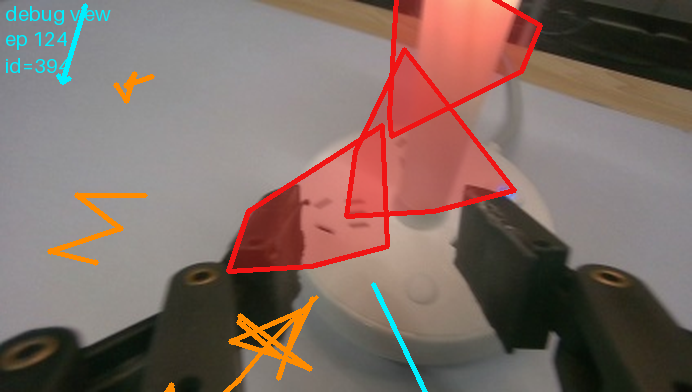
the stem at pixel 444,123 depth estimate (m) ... 0.111
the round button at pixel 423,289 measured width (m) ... 0.011
